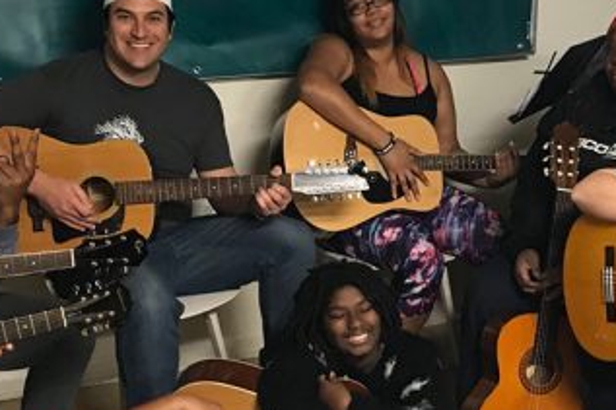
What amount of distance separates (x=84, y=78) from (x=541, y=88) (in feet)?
4.05

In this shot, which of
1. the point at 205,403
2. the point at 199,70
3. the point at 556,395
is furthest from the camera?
the point at 199,70

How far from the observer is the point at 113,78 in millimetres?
3180

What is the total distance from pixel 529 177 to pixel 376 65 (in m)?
0.56

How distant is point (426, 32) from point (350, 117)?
2.04ft

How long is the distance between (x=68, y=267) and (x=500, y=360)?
1.01m

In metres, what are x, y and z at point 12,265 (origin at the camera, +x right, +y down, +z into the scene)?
(-0.65, 0.14, 2.81)

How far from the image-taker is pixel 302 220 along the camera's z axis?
3.25 meters

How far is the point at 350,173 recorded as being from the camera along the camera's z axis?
3219mm

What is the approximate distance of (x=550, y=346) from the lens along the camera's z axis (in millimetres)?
2862

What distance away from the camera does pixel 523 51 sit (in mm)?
3851

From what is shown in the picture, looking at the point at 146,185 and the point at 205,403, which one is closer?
the point at 205,403

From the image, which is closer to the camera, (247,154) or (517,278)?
(517,278)

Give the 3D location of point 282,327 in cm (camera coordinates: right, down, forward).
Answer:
(-6, 30, 306)

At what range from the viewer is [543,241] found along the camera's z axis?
10.1ft

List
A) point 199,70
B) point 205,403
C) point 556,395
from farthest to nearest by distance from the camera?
1. point 199,70
2. point 556,395
3. point 205,403

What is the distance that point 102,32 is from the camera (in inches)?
134

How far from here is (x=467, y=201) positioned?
131 inches

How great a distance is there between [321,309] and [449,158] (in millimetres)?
816

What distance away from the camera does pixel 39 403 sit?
9.52 ft

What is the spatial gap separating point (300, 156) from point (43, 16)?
755mm

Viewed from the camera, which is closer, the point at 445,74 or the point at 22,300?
the point at 22,300

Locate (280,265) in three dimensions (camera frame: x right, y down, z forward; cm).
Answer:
(-7, 15, 316)
